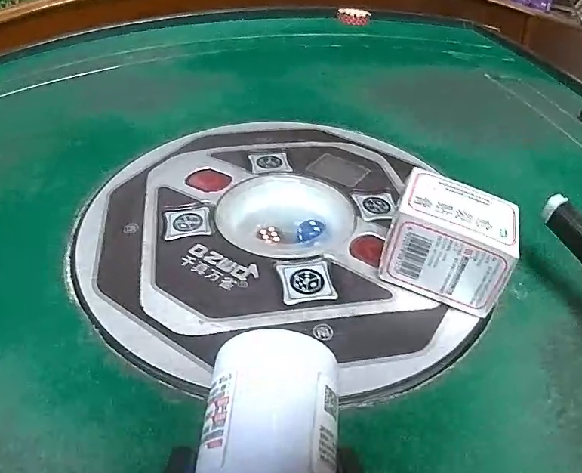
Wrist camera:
- Where along the depth axis is the surface at <310, 227>, counting from the camera? Answer in inches. Just the number.
= 8.2
- Tell me how far into the scene the surface at <364, 281> sits, measured from the camera. Answer in inches. Just the number.
= 7.2
- Distance between the surface at <279, 140> and the surface at <0, 88> please
Answer in inches. Just the number.
= 12.3
- The surface at <164, 74> vs the surface at <279, 140>: how much deeper into the scene is the first? Answer in inches. Just the number.
= 3.8
- Compute the depth of the surface at <0, 88> in camera coordinates. Answer in inches. Just the number.
= 15.0
- distance from camera to the surface at <483, 99>? Answer in inches. Just the number.
= 15.1
- How far does the surface at <236, 310> lie from the point of view of this shot? Answer in inches. Just the number.
= 6.6
